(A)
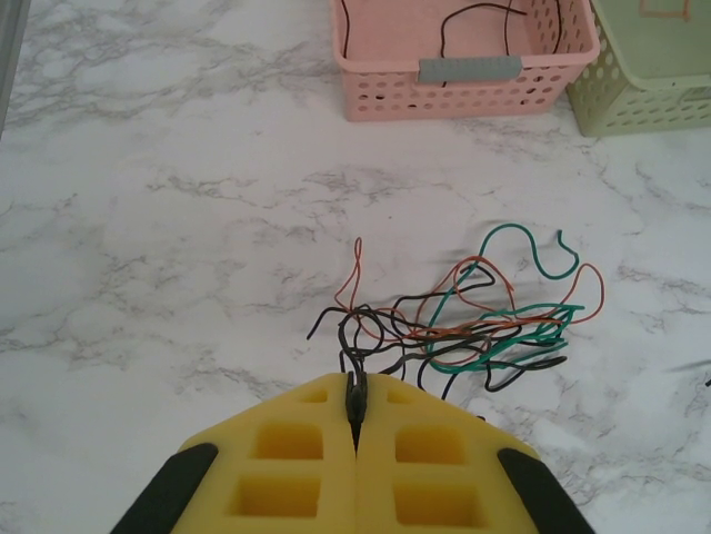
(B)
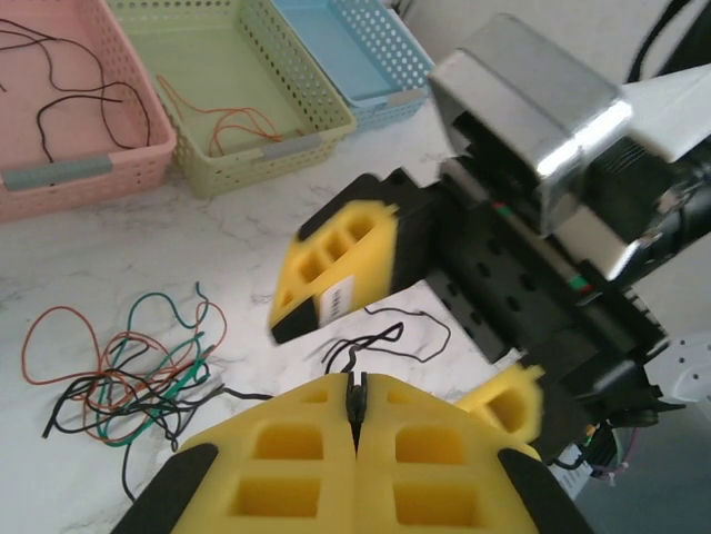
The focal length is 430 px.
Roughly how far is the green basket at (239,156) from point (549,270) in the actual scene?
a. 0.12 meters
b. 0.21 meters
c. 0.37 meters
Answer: c
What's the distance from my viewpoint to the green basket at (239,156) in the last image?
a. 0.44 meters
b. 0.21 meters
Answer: a
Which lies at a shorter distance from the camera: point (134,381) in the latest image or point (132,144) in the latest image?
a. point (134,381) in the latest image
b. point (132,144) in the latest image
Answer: a
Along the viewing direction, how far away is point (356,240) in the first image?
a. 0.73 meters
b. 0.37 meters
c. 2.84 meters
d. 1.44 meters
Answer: b
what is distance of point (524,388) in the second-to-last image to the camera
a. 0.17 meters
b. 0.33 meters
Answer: b
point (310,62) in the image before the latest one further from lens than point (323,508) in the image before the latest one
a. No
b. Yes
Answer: b
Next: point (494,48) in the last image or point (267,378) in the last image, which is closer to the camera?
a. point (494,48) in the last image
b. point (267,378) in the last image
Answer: a
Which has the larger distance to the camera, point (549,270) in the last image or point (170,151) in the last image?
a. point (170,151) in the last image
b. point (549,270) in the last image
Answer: a
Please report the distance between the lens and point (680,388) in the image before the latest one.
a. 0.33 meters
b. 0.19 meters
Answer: a
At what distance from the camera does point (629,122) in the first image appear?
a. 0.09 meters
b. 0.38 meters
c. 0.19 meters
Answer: b
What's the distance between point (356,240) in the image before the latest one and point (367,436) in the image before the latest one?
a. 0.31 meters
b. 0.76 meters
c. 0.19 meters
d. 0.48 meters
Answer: a
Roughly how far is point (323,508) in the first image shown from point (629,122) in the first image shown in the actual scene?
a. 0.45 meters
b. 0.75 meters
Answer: a
